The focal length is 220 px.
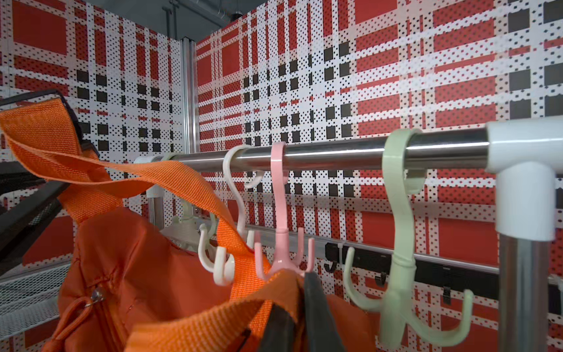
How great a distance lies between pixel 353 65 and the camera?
373mm

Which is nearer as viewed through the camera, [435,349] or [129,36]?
[435,349]

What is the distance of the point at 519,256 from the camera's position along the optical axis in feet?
0.36

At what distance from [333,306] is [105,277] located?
20.9 cm

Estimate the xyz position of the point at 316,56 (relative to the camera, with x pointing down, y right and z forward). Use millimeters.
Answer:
(-216, 70, 416)

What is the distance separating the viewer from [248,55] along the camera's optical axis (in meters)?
0.53

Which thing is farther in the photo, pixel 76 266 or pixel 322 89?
pixel 322 89

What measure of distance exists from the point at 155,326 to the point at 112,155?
1.897ft

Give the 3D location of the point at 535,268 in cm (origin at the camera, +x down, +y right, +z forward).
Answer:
(4.4, 13.1, 10.7)

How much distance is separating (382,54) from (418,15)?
0.215 ft

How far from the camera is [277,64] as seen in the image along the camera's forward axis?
47.5cm

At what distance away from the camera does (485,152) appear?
113 mm

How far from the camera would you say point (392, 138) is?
0.14m

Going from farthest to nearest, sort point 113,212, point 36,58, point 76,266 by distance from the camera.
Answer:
point 36,58
point 113,212
point 76,266

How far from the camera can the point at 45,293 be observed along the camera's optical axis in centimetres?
43.8

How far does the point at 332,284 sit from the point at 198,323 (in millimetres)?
415

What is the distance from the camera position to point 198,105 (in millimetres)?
660

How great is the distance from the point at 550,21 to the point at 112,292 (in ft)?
1.73

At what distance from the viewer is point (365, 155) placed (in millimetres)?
154

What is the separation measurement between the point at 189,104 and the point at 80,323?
56.4 cm

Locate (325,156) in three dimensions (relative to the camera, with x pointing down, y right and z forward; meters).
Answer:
(-0.015, 0.035, 0.173)

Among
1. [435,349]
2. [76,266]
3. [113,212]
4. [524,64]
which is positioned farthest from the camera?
[435,349]
